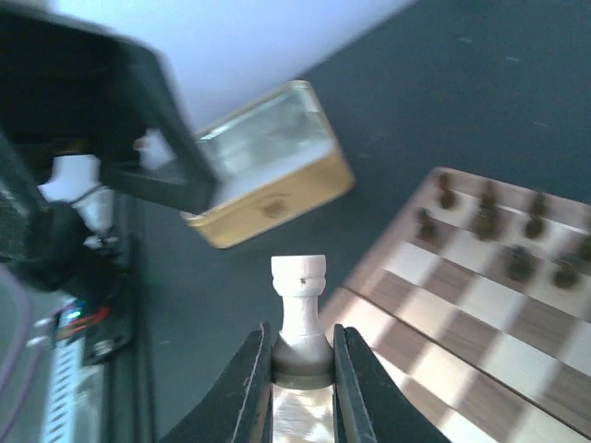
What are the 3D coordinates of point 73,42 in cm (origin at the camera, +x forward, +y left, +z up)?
(13.9, 8.5, 7.0)

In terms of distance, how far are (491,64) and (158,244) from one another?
18.81 inches

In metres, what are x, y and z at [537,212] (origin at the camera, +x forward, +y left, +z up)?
(0.232, -0.160, 0.006)

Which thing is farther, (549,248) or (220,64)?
(220,64)

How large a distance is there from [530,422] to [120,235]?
20.44 inches

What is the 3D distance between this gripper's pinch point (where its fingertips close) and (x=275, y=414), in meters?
0.191

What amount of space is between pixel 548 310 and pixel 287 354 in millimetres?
212

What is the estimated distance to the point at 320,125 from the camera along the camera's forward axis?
1.613 feet

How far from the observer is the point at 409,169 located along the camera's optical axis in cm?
37.7

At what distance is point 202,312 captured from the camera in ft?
1.242

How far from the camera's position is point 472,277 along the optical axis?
0.834 ft

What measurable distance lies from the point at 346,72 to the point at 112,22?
37.2cm

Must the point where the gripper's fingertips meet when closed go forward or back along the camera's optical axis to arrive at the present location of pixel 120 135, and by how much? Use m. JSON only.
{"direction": "forward", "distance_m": 0.065}

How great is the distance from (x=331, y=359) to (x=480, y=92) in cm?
41.7

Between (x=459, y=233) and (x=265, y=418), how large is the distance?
0.248 m

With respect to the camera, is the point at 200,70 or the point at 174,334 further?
the point at 200,70

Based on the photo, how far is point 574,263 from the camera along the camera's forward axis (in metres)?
0.231

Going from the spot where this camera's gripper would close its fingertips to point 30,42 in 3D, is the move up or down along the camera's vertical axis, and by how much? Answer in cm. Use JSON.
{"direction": "up", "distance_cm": 9.8}

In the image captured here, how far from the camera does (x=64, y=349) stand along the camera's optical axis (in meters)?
0.435

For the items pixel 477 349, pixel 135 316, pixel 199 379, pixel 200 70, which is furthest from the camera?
pixel 200 70

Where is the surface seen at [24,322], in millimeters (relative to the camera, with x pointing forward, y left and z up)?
(512, 383, -143)

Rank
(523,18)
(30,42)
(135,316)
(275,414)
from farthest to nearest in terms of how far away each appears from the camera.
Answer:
(523,18) > (135,316) > (275,414) > (30,42)

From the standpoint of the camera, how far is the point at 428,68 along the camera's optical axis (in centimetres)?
47.4

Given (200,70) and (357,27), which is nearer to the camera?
(200,70)

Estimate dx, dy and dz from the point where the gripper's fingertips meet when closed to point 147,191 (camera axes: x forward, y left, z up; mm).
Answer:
(59, 65, 47)

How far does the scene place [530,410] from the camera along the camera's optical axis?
0.642 ft

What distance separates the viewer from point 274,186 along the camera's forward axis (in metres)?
0.373
